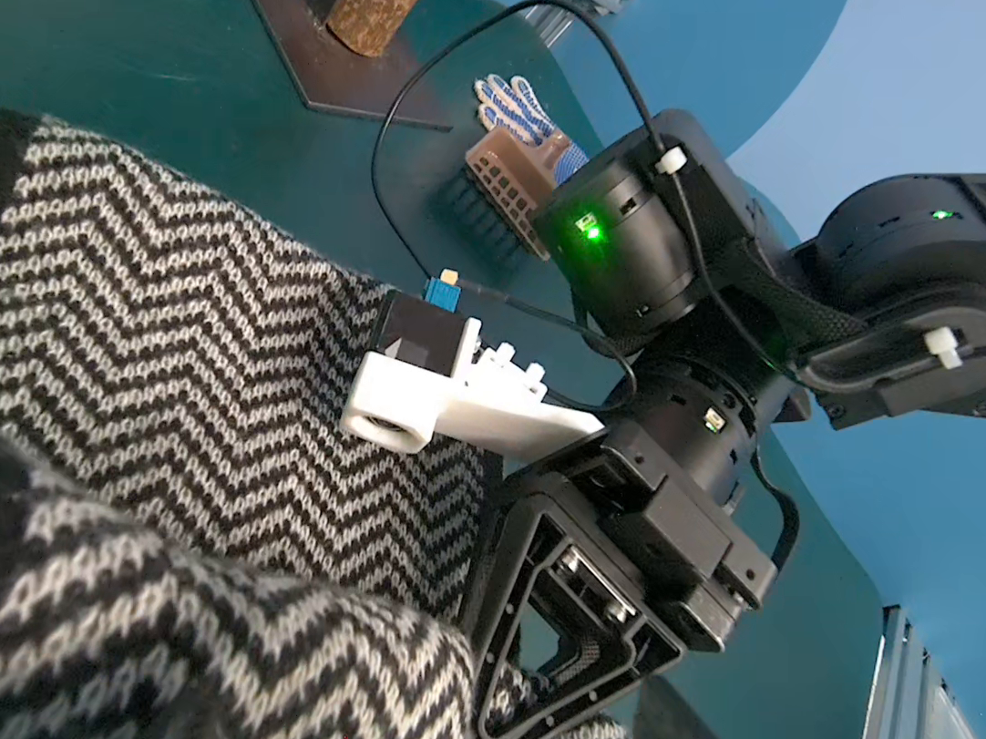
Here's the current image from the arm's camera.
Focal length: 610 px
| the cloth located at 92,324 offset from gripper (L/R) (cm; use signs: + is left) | 10.6 |
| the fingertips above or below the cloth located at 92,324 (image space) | below |
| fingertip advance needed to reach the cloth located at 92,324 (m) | 0.111 |
